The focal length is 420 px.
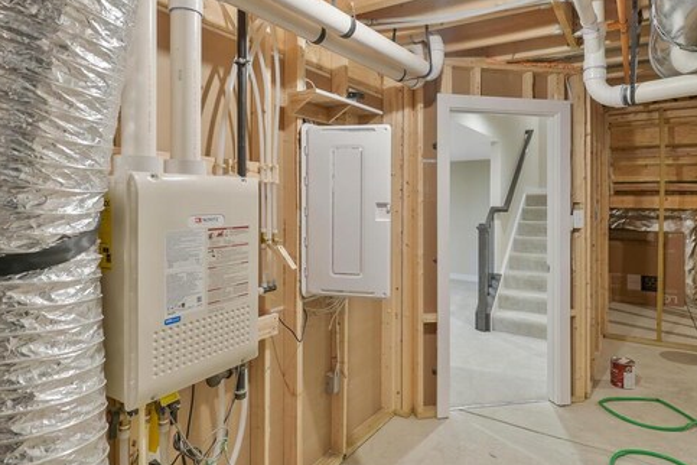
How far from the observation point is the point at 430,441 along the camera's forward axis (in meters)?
2.58

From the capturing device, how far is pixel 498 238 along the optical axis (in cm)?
540

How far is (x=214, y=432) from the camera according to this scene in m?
1.72

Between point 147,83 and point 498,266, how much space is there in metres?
5.06

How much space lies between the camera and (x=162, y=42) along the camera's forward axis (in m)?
1.47

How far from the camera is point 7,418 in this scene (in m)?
0.78

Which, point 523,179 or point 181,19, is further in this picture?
point 523,179

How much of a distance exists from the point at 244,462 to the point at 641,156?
514 centimetres

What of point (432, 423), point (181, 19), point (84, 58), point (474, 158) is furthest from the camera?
point (474, 158)

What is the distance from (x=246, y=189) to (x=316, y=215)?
874 millimetres

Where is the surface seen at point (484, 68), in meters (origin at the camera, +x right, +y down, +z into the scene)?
(0.97, -1.17, 2.86)

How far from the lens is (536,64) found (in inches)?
113

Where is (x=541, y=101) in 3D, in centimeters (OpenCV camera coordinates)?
(138, -93, 286)

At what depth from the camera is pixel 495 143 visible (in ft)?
18.9

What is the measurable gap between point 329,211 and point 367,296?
474 mm

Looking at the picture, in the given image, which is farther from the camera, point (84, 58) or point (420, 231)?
point (420, 231)

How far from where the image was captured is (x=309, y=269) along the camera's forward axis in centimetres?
212

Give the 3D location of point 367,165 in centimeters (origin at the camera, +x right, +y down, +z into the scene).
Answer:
(10, -34, 206)

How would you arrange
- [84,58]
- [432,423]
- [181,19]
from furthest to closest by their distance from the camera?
[432,423] → [181,19] → [84,58]

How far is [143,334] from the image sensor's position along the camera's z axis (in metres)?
1.04

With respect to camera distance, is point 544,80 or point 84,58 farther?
point 544,80

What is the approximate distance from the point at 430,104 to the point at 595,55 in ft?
3.30

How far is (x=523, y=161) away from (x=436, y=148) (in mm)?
3203
